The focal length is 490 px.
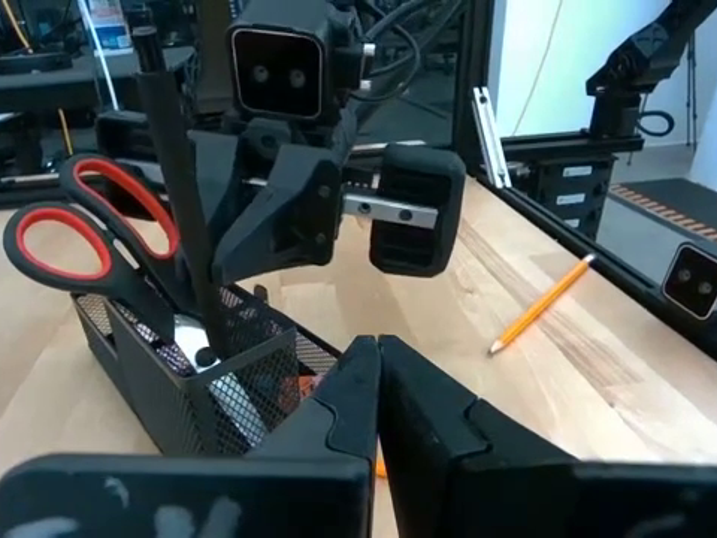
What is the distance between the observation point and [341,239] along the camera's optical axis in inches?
20.77

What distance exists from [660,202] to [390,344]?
3.440 metres

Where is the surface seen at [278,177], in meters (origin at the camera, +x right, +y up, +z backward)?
(-0.036, 0.041, -0.212)

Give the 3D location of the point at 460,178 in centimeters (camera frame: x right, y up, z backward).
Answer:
(4.7, 4.2, -23.1)

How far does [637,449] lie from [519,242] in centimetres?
27.0

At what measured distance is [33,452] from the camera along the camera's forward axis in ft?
0.877

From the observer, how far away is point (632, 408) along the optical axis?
0.993 feet

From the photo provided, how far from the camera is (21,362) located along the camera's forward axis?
34.1 centimetres

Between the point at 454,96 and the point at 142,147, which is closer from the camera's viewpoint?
the point at 142,147

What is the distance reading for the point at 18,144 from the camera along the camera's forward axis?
2.105 m

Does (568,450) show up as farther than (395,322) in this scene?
No

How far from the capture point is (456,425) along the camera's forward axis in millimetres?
66

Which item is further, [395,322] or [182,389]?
[395,322]

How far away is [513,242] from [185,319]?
37.4 centimetres

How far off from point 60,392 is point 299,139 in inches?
9.49

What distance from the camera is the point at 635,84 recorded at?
0.731 m

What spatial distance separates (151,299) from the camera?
9.12 inches

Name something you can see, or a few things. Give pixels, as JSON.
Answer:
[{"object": "organizer", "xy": [200, 366]}]
